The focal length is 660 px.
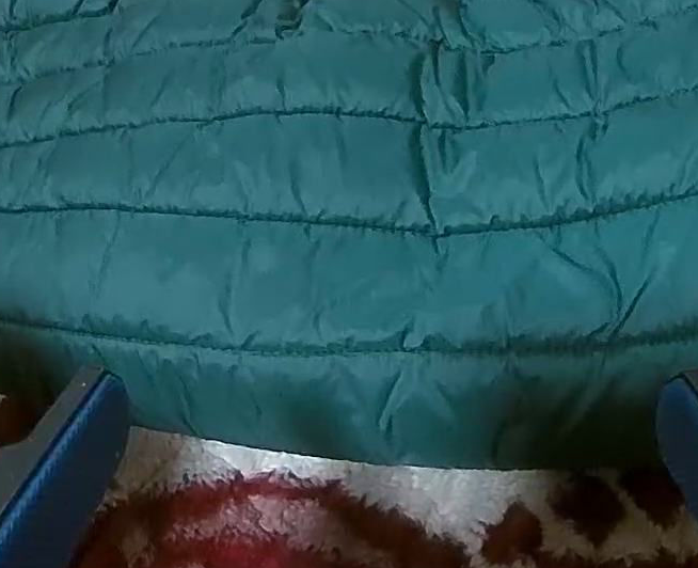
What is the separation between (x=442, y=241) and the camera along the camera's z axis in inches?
7.78

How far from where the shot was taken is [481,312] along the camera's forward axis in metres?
0.183

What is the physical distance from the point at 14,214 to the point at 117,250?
59 mm

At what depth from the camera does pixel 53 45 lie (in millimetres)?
288

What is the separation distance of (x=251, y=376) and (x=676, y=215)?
0.134m

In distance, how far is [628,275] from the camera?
0.176 m

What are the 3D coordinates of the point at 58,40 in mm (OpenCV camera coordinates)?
(-146, -116, 288)

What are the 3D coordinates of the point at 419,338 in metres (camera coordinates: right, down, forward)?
(0.020, 0.016, 0.183)

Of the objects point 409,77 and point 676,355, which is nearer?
point 676,355

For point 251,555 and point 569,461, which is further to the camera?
point 251,555

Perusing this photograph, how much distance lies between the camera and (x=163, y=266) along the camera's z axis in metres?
0.202

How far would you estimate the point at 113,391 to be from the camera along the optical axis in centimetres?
11.6

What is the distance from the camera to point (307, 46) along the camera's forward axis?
237 millimetres

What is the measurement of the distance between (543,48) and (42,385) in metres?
0.227

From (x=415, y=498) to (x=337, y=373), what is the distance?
0.063 m

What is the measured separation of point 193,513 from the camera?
230 millimetres

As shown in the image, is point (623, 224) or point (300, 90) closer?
point (623, 224)

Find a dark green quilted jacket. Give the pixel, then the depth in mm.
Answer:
(390, 183), 206 mm
